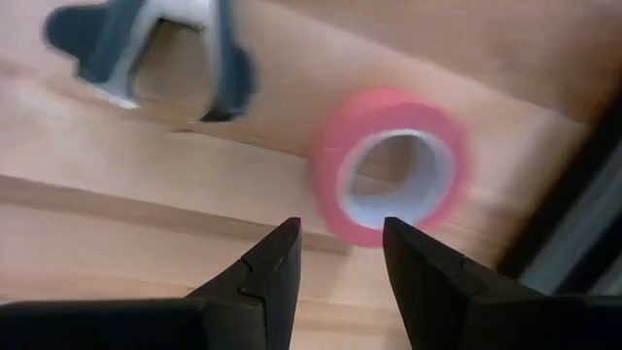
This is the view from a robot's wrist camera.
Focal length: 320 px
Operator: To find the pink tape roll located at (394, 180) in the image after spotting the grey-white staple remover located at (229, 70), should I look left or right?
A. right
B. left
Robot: A
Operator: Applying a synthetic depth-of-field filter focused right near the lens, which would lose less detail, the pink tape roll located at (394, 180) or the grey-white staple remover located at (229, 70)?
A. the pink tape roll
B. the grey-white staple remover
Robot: B
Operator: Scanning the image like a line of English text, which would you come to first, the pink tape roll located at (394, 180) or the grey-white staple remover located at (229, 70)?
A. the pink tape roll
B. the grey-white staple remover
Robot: B
